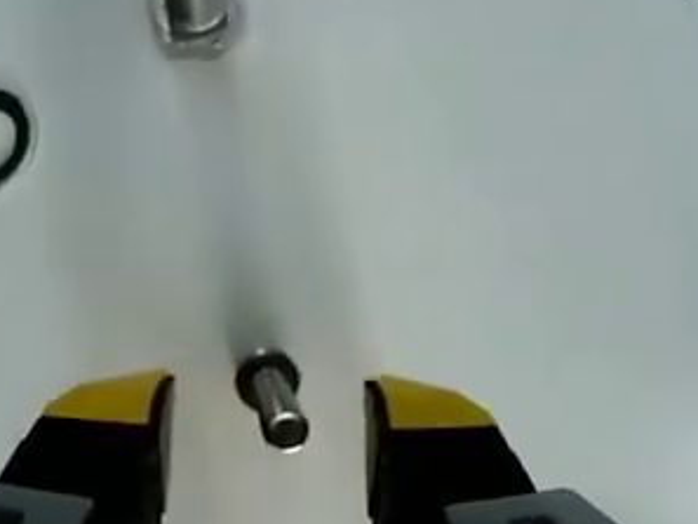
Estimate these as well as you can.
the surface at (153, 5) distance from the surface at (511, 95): 14 cm
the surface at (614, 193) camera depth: 19 cm
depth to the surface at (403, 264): 16 cm
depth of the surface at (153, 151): 15 cm
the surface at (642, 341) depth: 19 cm
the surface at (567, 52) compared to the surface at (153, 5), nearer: The surface at (153, 5)
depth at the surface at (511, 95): 18 cm
